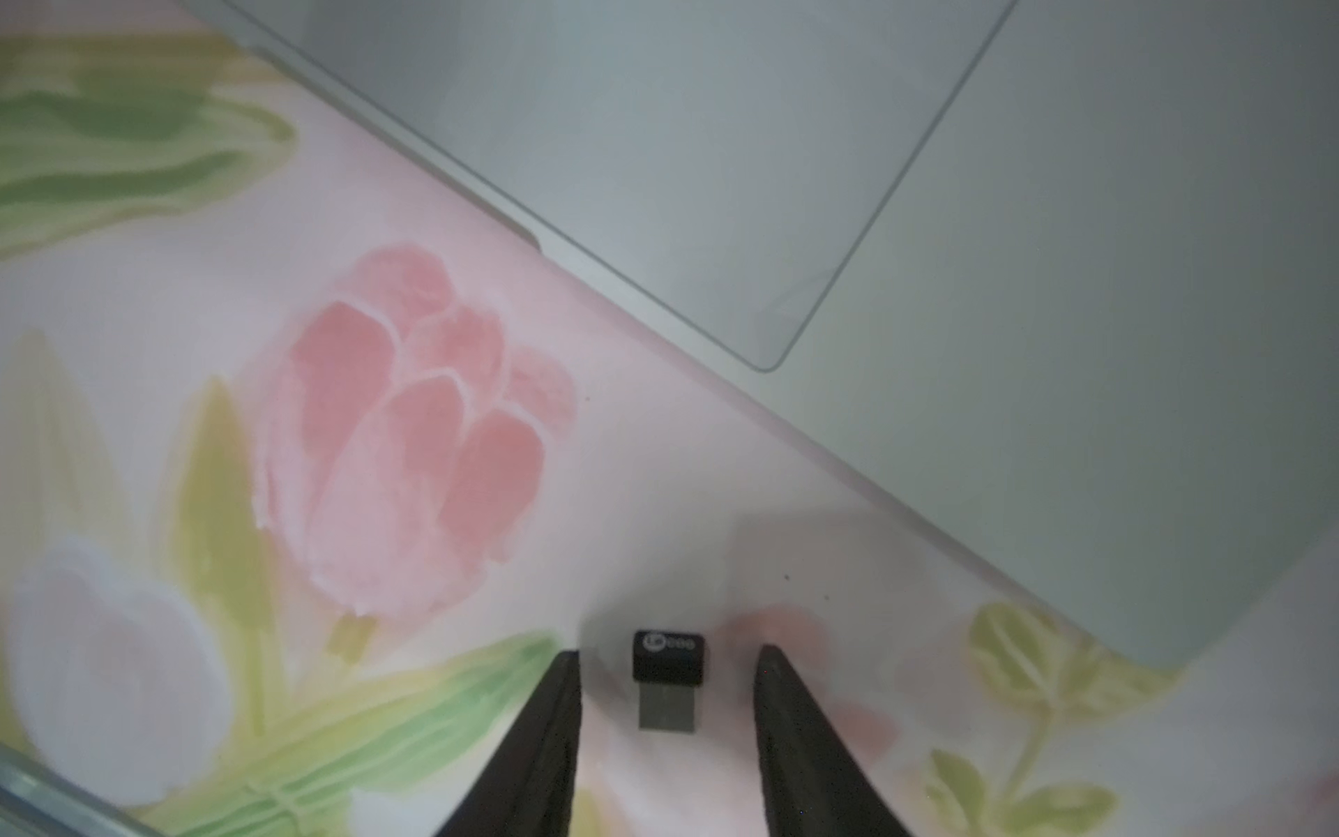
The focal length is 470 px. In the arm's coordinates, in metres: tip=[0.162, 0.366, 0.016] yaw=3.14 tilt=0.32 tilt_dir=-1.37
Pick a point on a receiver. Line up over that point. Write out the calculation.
Receiver: at (667, 656)
Spot straight below the gripper: (666, 676)
Gap right in the image ≈ 0.000 m
Gap up in the image ≈ 0.004 m
Image right, in the arm's axes = (cos(yaw), sin(yaw)) = (cos(3.14), sin(3.14)) = (-1.000, 0.002)
Image up, in the arm's axes = (-sin(yaw), cos(yaw)) = (-0.002, -1.000)
Move = gap right × image right + gap up × image up = 0.000 × (-1.000, 0.002) + 0.004 × (-0.002, -1.000) = (0.000, -0.004) m
New position = tip + move = (0.162, 0.366) + (0.000, -0.004) = (0.162, 0.362) m
Distance to move = √(0.000² + (-0.004)²) = 0.004 m
Lined up before the move (within 0.02 m)? 0.004 < 0.02, so yes
